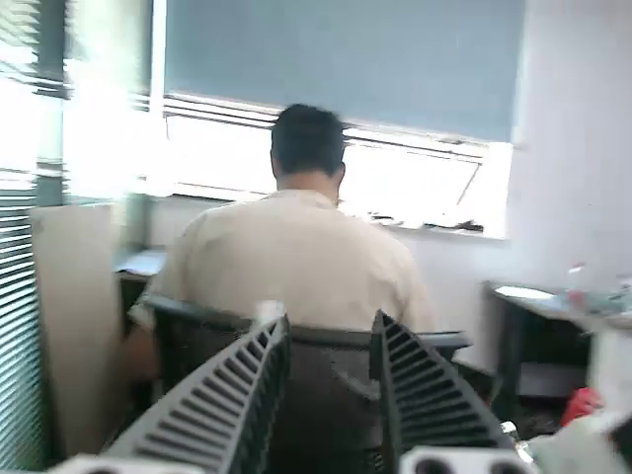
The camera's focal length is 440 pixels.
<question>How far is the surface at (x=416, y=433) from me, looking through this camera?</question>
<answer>0.09 m</answer>
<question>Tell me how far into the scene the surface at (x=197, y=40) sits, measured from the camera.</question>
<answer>1.97 m</answer>
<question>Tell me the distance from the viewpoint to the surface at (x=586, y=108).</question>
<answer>2.26 m</answer>
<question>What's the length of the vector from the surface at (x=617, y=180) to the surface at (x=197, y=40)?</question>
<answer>2.18 m</answer>
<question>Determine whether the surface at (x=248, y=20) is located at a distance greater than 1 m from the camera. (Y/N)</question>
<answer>Y</answer>
